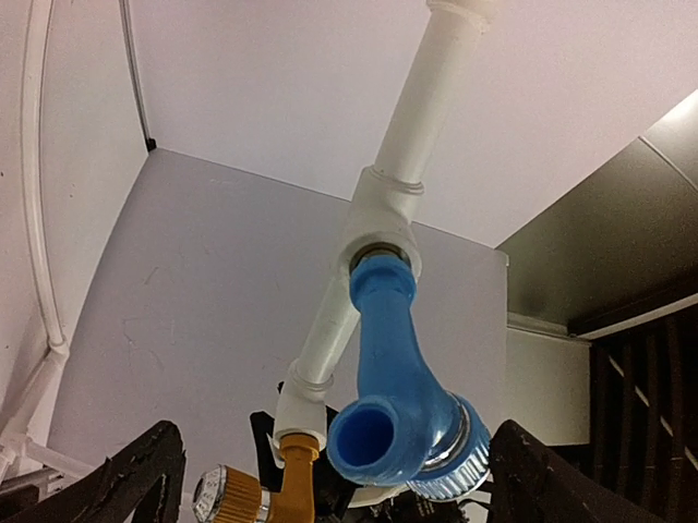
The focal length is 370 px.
Q: fingertips to the blue faucet, full move in tool frame pls
A rough figure will do.
A: right 18 mm, up 9 mm and back 4 mm
